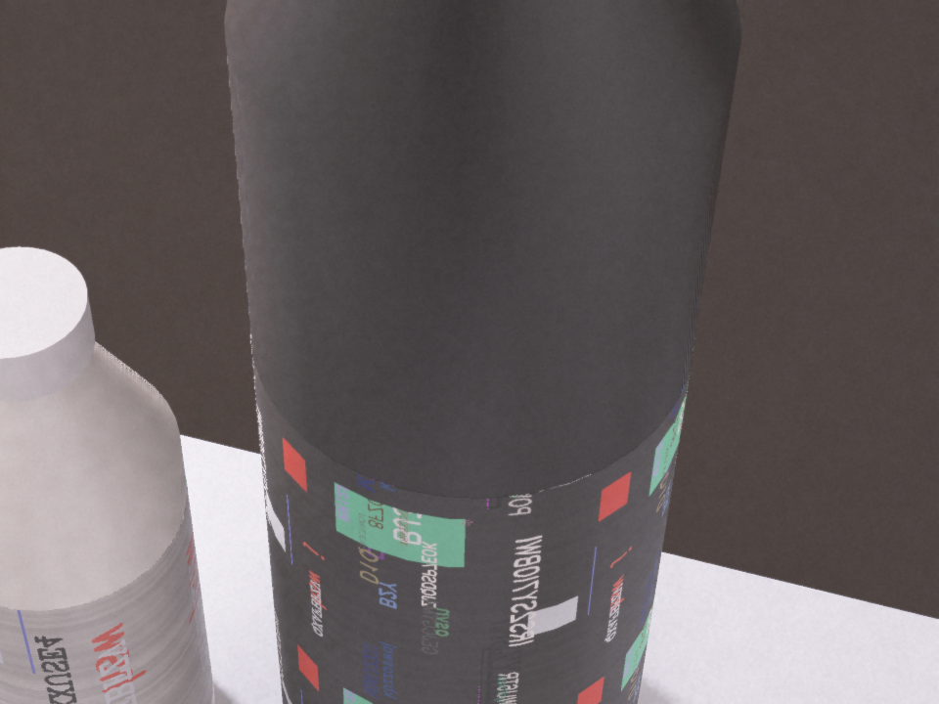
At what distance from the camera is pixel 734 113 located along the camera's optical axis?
35.66 inches

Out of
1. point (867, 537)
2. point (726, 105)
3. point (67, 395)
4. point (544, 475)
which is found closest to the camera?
point (726, 105)

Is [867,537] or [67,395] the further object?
[867,537]

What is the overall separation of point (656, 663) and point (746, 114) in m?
0.420

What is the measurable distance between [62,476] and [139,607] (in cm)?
4.4

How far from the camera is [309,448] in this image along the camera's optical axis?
15.12 inches

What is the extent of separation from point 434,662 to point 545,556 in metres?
0.040

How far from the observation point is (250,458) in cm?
57.8

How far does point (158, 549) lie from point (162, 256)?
0.665m

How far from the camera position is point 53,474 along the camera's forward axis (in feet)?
1.348

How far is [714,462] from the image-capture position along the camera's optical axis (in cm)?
108.3

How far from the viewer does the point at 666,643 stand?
1.770ft

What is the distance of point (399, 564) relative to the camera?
39.4 centimetres

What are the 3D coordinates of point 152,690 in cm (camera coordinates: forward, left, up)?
(46.6, 7.3, -7.8)

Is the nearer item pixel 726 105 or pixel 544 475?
pixel 726 105

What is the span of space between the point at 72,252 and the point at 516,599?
0.748 metres

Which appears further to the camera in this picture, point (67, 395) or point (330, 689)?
point (330, 689)

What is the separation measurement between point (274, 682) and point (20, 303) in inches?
6.48

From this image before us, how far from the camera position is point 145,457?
1.395ft

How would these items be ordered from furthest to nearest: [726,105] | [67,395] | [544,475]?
1. [67,395]
2. [544,475]
3. [726,105]

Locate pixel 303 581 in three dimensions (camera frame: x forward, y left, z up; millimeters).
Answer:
(423, 34, -48)

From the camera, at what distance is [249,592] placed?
54.8 centimetres

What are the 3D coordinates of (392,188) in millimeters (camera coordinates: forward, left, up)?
(320, 12, 26)
